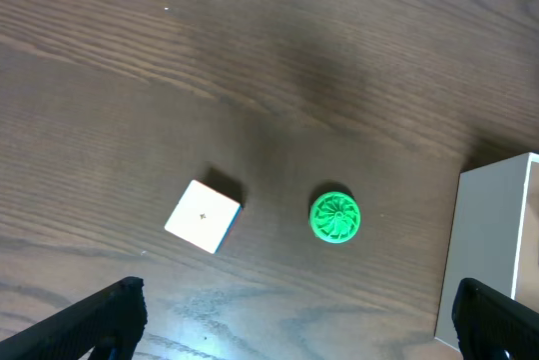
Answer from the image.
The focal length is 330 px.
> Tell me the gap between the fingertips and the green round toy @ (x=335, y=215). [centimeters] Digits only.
23.6
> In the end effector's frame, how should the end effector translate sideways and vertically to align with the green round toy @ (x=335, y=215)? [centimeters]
right 4.2, down 10.4
